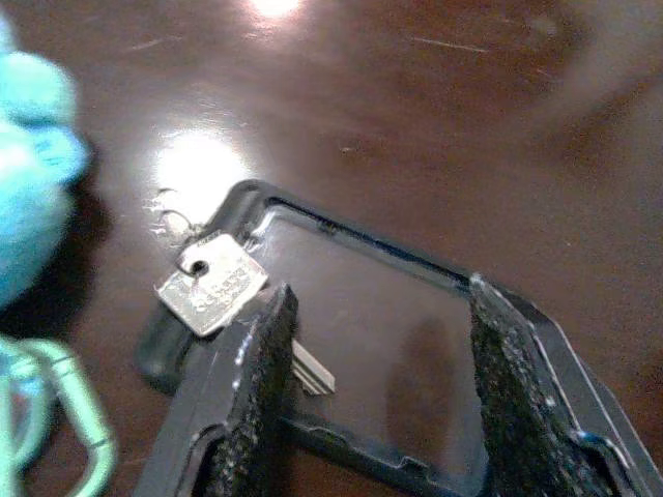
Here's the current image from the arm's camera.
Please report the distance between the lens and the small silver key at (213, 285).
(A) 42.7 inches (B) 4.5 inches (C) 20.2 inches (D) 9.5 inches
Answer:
B
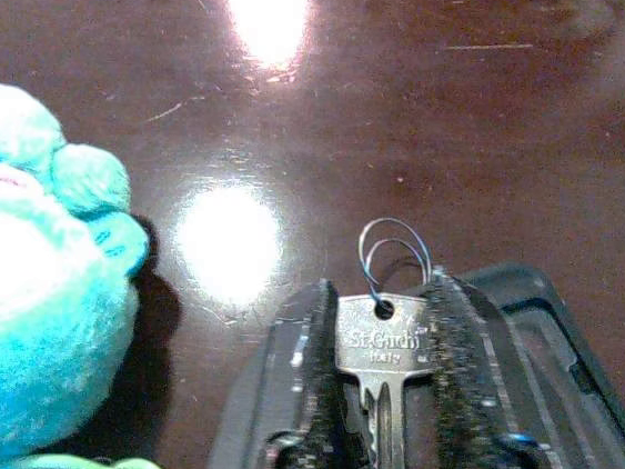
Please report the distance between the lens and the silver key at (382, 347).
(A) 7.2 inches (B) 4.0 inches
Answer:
B
